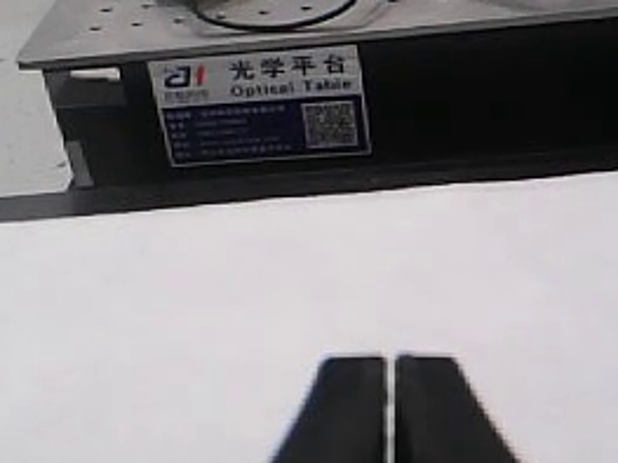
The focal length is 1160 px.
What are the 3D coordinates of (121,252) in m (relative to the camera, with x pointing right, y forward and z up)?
(-0.090, 0.569, -0.010)

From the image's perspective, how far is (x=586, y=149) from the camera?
0.593m

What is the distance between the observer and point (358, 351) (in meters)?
0.483

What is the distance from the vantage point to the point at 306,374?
477 mm

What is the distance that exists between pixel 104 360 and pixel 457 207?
176 mm

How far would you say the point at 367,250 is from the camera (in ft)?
1.763

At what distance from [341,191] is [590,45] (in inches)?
5.87

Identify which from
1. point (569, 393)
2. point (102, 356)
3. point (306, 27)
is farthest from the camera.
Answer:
point (306, 27)

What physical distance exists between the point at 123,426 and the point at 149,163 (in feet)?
0.689

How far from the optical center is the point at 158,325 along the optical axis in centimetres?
52.0

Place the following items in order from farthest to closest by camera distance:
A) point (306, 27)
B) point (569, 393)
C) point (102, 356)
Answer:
1. point (306, 27)
2. point (102, 356)
3. point (569, 393)

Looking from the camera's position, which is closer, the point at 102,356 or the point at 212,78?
the point at 102,356

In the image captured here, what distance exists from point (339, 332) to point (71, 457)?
0.116 metres

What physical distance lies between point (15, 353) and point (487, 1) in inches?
11.60

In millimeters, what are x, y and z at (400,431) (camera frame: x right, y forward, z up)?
(8, 101, -17)

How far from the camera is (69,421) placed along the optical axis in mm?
480

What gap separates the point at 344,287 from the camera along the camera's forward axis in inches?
20.41

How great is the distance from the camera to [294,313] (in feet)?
1.672

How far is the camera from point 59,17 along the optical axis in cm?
65.5

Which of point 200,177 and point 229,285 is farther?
point 200,177

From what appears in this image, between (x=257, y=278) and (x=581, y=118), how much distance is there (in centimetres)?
20.1

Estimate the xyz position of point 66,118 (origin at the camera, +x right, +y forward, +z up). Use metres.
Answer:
(-0.131, 0.636, 0.062)

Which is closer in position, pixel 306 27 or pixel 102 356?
pixel 102 356
